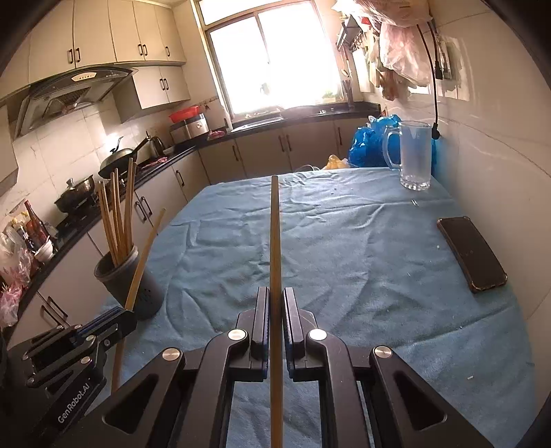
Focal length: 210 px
[INFO] far object the blue cloth at 344,258 vs the spot at 204,334: The blue cloth at 344,258
[INFO] farther one between the spot at 211,221 and the spot at 251,273: The spot at 211,221
[INFO] greater camera distance (the spot at 146,86, the spot at 363,232): The spot at 146,86
